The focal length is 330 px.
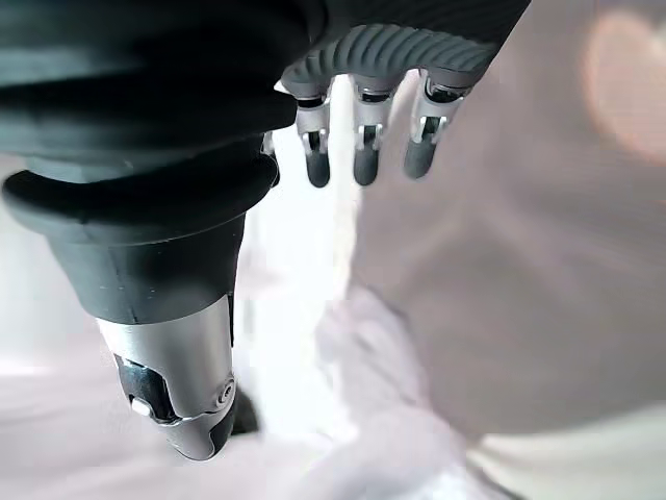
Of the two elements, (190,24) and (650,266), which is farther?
(650,266)

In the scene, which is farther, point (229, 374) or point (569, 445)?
point (569, 445)

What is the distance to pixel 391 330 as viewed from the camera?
0.418 m

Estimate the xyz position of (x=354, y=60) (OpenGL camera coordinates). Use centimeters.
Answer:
(0.9, 5.3, -8.6)

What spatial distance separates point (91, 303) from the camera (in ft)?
0.208

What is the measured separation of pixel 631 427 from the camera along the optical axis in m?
0.274

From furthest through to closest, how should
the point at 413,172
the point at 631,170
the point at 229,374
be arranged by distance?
the point at 631,170, the point at 413,172, the point at 229,374

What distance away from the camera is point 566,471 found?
0.993ft

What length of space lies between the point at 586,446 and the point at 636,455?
0.122 feet

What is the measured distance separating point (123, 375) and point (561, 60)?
35.6cm

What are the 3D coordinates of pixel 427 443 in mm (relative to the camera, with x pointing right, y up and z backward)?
(123, -204, -380)

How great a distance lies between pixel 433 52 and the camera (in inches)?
3.21

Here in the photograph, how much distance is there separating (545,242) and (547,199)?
0.036m

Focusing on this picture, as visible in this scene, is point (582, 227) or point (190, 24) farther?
point (582, 227)

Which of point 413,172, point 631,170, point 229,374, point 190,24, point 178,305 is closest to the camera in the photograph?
point 190,24

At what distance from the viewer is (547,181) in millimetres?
279

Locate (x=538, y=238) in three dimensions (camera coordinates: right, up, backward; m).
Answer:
(0.189, 0.023, -0.287)

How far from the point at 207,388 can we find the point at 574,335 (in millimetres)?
315

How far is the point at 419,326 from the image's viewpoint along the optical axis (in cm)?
38.4

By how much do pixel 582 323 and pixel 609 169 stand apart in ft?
0.405

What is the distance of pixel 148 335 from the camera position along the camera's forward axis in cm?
6.8

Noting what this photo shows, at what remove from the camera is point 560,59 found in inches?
10.41

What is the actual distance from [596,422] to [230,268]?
35.9cm
